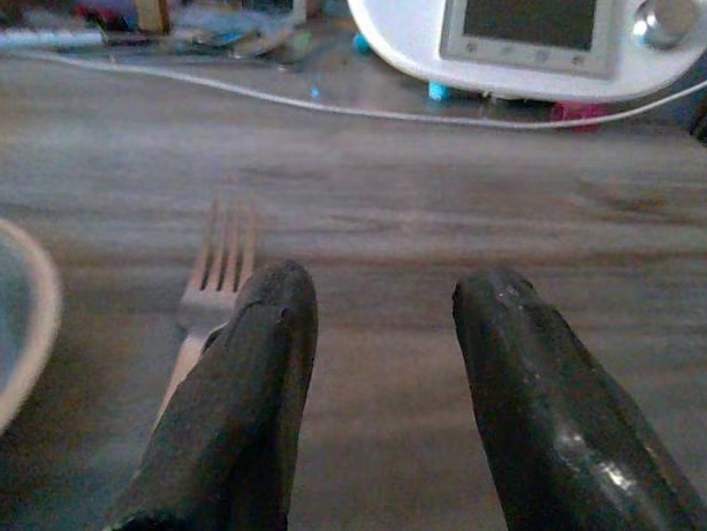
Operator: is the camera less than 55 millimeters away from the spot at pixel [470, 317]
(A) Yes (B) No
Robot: B
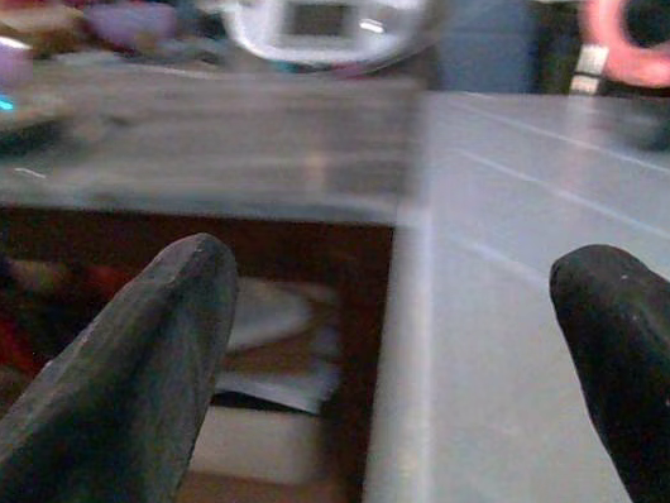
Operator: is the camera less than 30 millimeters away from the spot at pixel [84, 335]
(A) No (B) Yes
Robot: A
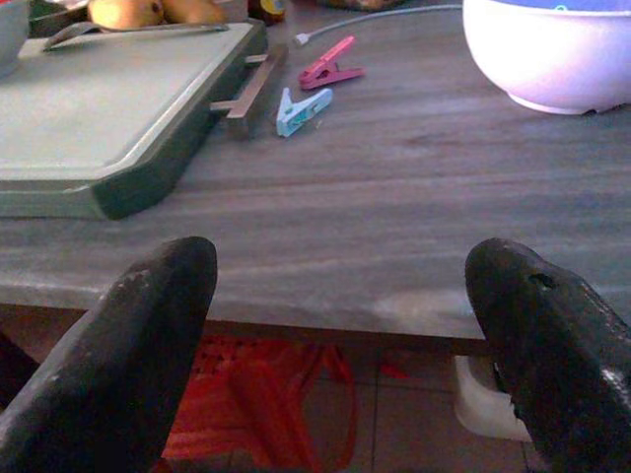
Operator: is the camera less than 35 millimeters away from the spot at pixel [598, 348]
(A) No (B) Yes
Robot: A
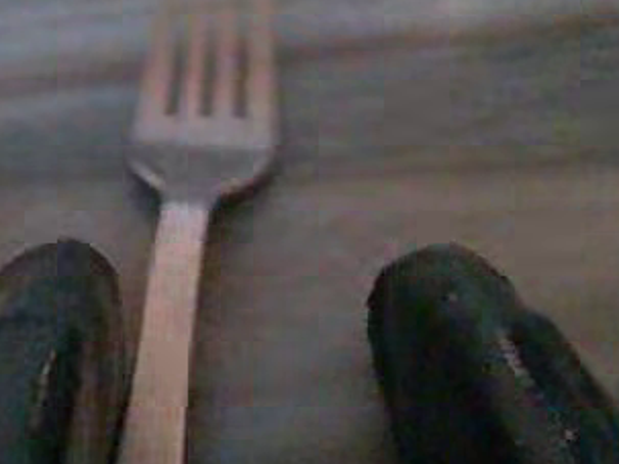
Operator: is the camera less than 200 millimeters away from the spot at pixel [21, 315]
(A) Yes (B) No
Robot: A
